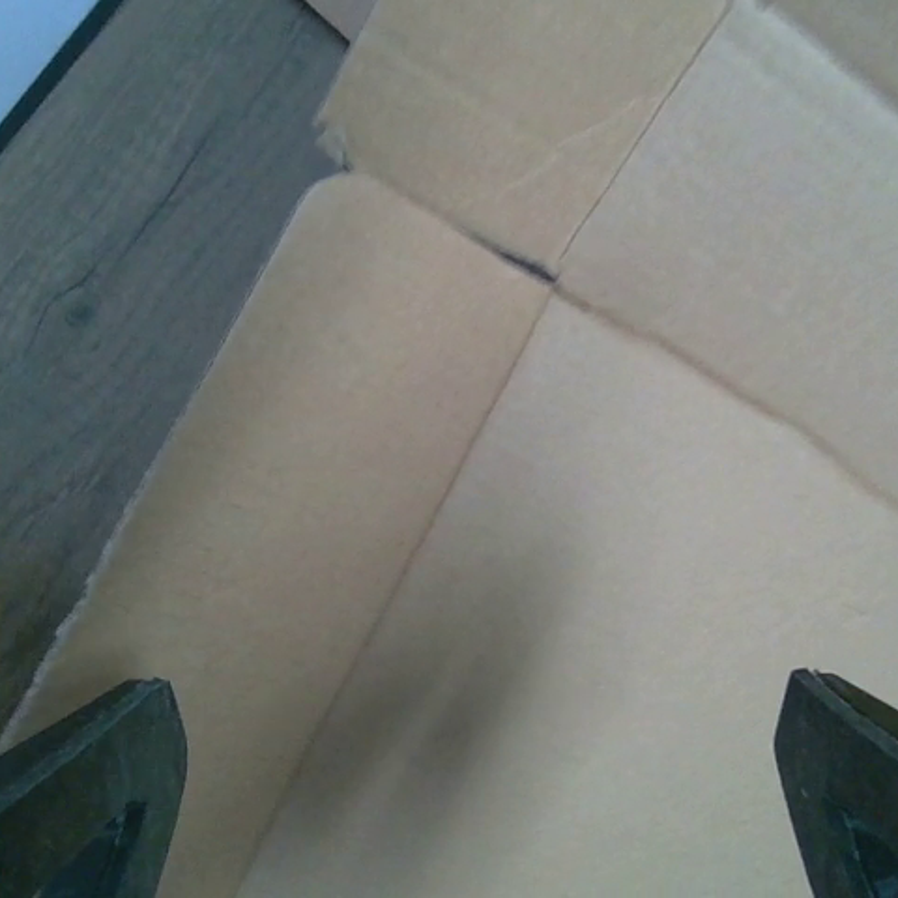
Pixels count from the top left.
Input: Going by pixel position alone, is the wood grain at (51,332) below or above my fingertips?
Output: above
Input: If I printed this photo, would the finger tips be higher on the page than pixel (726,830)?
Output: yes
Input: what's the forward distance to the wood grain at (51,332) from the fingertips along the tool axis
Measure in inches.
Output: 9.3 inches
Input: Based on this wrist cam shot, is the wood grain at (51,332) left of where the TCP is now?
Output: yes
